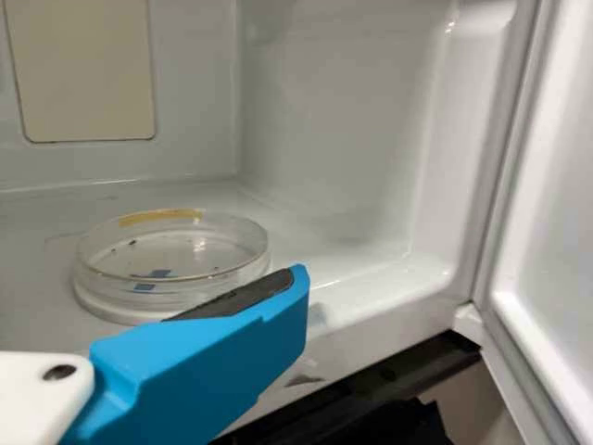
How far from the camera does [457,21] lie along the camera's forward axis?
204 millimetres

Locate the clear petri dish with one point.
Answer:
(171,255)

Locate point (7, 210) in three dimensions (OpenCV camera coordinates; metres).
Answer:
(-0.200, -0.008, 0.290)

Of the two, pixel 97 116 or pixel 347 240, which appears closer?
pixel 347 240

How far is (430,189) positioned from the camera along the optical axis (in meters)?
0.230

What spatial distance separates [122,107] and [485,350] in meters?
0.322

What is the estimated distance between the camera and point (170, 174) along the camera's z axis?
1.285 ft

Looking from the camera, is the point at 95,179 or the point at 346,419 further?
the point at 95,179

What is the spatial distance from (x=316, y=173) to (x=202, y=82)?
0.147 meters

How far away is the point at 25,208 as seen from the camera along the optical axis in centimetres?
30.0

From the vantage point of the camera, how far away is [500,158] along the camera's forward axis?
20.6 centimetres

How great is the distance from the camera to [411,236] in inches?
9.66

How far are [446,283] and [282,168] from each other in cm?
17.6

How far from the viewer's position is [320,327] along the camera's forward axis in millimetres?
182

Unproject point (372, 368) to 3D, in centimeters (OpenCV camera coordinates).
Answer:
(4.0, 7.7, 22.1)

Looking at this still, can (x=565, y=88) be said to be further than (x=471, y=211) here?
No

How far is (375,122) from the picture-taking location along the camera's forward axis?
258 mm

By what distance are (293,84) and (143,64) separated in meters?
0.129
